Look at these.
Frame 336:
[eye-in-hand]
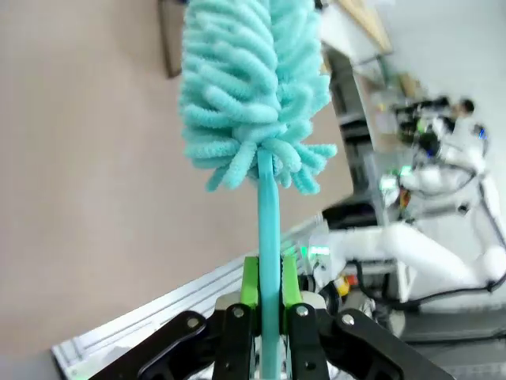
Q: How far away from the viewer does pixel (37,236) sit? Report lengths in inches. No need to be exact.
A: ~12 in
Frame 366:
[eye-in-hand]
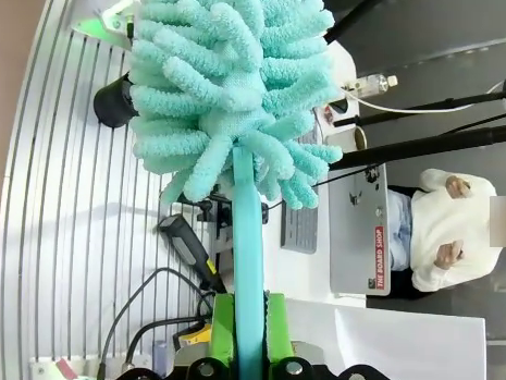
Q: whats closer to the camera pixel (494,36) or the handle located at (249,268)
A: The handle located at (249,268)
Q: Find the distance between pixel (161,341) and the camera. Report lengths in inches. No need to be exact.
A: ~28 in
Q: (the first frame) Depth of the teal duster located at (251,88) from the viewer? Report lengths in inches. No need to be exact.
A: ~5 in
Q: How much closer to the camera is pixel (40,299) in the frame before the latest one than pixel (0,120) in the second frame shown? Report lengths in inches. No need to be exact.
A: 4 in
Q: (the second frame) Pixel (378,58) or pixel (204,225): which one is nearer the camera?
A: Pixel (204,225)
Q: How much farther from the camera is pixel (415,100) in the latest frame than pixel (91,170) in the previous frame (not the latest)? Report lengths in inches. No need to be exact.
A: 82 in
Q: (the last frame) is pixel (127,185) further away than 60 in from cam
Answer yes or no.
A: No
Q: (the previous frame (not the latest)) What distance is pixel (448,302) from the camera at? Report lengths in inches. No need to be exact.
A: ~124 in
